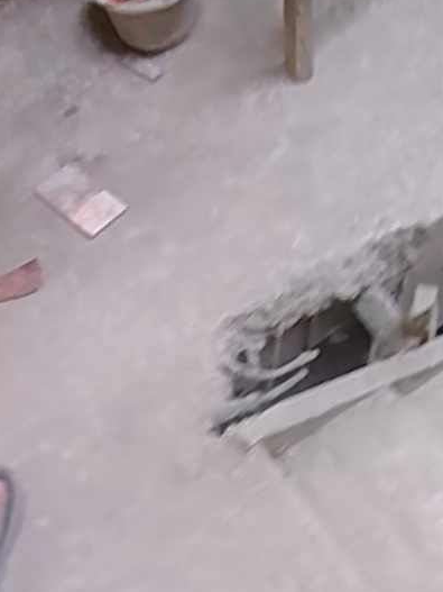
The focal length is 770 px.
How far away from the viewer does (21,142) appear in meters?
1.47

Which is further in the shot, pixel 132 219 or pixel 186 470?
pixel 132 219

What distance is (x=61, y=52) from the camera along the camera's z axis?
5.131 ft

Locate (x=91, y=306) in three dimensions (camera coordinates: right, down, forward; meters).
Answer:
(-0.219, 0.018, 1.309)

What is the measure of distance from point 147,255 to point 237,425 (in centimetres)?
34.4

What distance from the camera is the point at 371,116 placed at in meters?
1.46

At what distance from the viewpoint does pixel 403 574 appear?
1183 mm

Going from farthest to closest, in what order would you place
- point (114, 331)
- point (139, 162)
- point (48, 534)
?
point (139, 162), point (114, 331), point (48, 534)

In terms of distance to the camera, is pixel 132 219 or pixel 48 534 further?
pixel 132 219

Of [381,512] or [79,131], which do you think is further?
[79,131]

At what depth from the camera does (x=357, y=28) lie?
1573mm

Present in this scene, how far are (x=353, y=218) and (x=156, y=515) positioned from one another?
609mm

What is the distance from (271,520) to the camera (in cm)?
110.7

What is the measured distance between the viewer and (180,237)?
4.448 ft

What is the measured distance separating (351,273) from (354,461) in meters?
0.33

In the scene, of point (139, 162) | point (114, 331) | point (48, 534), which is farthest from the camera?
point (139, 162)

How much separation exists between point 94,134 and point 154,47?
233 millimetres

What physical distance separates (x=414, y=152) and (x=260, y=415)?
0.58m

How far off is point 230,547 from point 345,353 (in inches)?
23.61

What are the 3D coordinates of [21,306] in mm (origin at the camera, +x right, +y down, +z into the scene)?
(-338, 18, 1322)

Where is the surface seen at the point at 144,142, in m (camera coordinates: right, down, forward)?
(-0.145, -0.289, 1.472)

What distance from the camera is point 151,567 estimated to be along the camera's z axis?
1.10 metres

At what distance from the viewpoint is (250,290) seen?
1306mm
